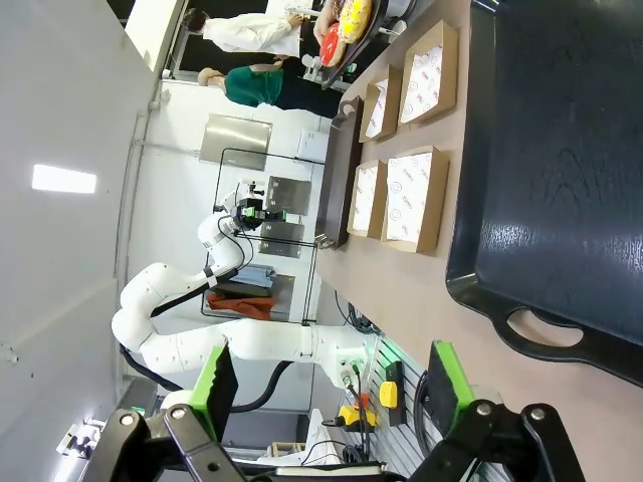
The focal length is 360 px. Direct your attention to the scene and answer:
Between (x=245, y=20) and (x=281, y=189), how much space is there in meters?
2.42

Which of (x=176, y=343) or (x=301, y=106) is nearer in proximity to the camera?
(x=176, y=343)

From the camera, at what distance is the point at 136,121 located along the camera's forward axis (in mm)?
3732

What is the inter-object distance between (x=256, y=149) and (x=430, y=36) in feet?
13.20

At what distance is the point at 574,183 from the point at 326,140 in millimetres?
4342

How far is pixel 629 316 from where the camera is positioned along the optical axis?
18.1 cm

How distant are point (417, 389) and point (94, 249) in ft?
11.47

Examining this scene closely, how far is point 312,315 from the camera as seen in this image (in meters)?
4.56

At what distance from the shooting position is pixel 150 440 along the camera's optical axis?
0.08m

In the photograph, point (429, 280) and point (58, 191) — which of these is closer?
point (429, 280)

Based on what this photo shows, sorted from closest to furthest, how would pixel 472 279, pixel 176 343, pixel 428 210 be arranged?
pixel 472 279, pixel 428 210, pixel 176 343

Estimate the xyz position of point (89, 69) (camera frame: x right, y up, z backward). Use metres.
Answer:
(-1.957, 1.514, -2.353)

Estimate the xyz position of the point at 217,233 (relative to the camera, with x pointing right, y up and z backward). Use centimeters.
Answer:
(-30.2, 4.7, -101.7)

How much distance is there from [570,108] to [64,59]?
2.99m

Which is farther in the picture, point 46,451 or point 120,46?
point 120,46

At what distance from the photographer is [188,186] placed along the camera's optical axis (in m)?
4.22

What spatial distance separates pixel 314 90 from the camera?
282.4 centimetres

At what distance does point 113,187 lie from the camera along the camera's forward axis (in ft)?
11.21

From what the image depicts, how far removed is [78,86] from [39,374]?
7.551 ft

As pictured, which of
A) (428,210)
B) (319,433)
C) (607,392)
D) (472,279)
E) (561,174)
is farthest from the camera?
(319,433)

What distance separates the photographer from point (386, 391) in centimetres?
79.4

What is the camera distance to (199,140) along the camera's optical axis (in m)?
4.18

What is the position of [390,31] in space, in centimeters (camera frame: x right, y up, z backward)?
(61.9, 199.6, -288.3)
